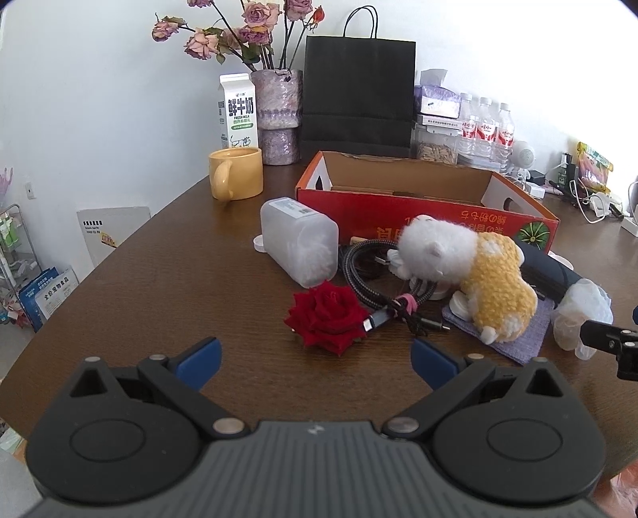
The longest side of the frosted plastic container is approximately 10.1 centimetres.
The actual distance between the yellow mug at (235,173) and the frosted plastic container at (299,247) is close to 27.0 centimetres.
The range from the camera to the frosted plastic container is 26.0 centimetres.
The yellow mug sits 46.2 centimetres from the camera.
The red rose sits 20.8 centimetres from the camera.
